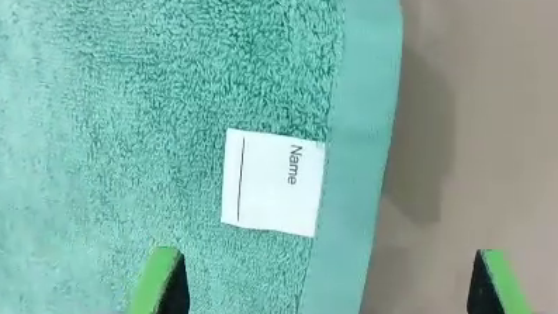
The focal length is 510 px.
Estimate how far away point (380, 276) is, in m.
0.173
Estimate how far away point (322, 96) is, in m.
0.152
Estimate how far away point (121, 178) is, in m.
0.166
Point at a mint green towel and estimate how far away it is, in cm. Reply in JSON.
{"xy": [97, 107], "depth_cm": 16.0}
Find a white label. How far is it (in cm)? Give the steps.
Pixel: (274, 183)
Endpoints: (224, 177), (321, 189)
Apparent span = √((321 − 224)² + (189 − 177)²) = 98 px
Real span ≈ 3.2 cm
Distance = focal length × real span / apparent span = 510 × 3.2 / 98 = 16.7 cm
